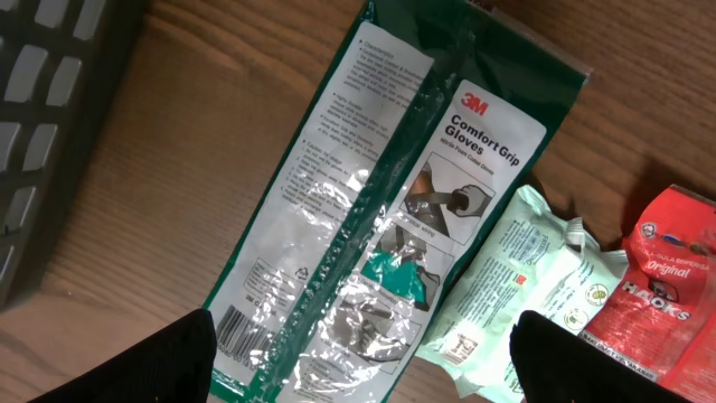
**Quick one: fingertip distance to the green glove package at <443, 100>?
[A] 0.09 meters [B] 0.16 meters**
[B] 0.16 meters

